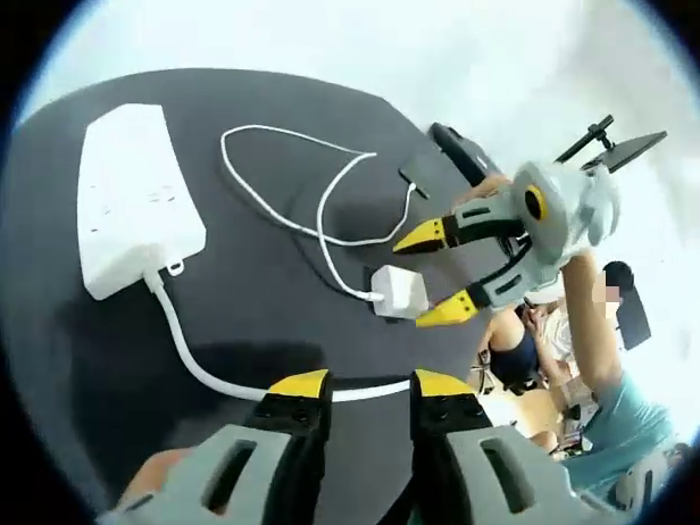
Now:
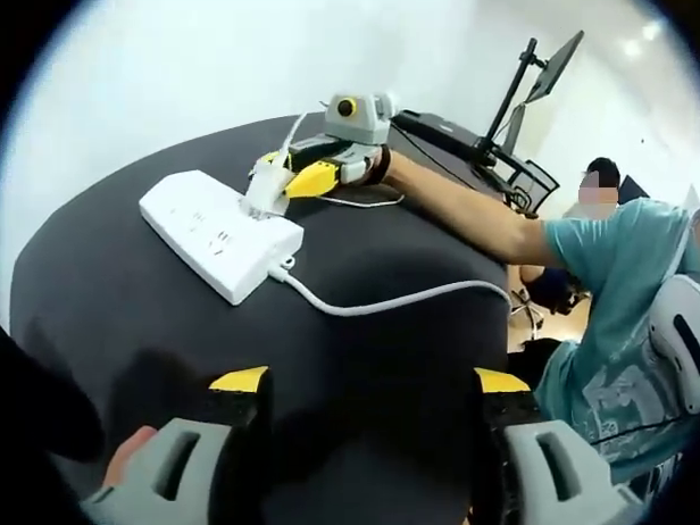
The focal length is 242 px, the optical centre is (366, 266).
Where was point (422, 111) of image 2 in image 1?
[465, 136]
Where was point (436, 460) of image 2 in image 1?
out of view
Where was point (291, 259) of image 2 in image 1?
[179, 265]
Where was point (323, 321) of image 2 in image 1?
[175, 367]
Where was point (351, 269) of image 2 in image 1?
[246, 309]
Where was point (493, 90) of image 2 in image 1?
[545, 148]
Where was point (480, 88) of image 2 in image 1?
[533, 140]
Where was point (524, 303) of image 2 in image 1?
[482, 366]
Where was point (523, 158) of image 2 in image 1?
hidden
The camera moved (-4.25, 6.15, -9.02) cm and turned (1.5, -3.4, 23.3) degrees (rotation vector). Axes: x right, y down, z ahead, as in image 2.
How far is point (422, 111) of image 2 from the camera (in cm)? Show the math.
In image 1: (465, 136)
Lens distortion: too large to triangulate
Depth by eye ≈ 165.5 cm
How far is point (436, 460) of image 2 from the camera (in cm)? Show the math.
In image 1: out of view, so can't triangulate
Depth by eye ≈ 13.6 cm
